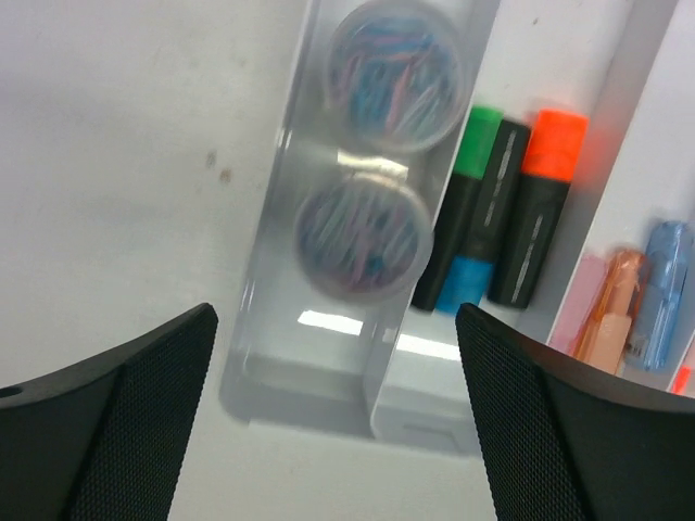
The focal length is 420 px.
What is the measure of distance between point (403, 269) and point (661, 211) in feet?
0.54

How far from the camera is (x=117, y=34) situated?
0.644 ft

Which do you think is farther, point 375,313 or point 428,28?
point 375,313

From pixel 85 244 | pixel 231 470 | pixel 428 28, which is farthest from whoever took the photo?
pixel 231 470

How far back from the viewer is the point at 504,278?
0.23 metres

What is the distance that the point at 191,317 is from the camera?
0.13 m

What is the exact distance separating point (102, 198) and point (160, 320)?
70 mm

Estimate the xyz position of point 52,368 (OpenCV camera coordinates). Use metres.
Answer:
(-0.167, 0.058, 0.232)

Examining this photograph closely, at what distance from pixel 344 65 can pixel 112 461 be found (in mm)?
152

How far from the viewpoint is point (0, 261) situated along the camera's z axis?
0.22m

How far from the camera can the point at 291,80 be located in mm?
196

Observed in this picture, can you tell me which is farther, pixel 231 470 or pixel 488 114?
pixel 231 470

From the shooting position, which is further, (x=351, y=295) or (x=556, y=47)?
(x=556, y=47)

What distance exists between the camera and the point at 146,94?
204 millimetres

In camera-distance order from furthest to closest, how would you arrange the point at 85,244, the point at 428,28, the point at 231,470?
the point at 231,470 > the point at 85,244 > the point at 428,28

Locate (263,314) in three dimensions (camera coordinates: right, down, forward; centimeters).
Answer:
(-5.0, 2.8, 23.2)

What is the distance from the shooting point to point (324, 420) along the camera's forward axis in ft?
0.72

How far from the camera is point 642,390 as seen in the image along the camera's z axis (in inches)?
2.89

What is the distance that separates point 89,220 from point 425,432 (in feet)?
0.70

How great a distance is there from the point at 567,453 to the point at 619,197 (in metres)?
0.20

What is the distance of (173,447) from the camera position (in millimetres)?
113

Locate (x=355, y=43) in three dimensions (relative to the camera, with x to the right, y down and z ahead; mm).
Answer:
(1, -87, 166)

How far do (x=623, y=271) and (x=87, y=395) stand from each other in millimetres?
256
